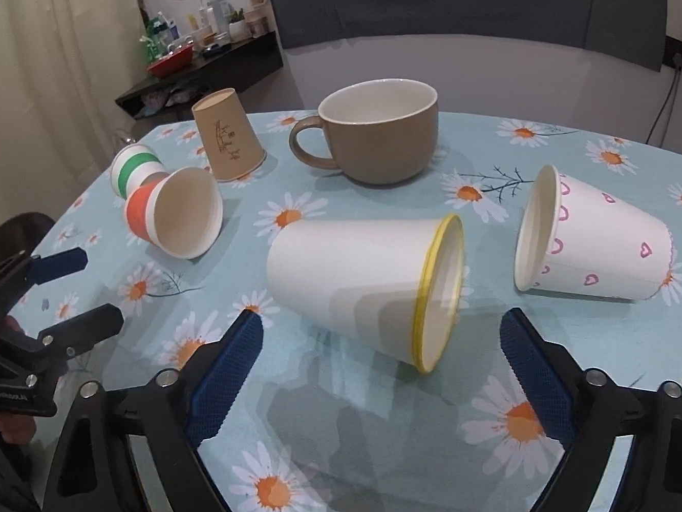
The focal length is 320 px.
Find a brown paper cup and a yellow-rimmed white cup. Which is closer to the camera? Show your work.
Brown paper cup: at (228, 139), depth: about 28.7 cm
Yellow-rimmed white cup: at (363, 285), depth: about 12.7 cm
Depths: 12.7 < 28.7
Closer: yellow-rimmed white cup
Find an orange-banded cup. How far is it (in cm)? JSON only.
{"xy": [176, 213], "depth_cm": 21.2}
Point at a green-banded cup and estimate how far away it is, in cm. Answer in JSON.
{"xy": [130, 167], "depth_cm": 26.1}
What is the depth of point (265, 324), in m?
0.183
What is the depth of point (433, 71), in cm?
79.7
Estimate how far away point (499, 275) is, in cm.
18.8
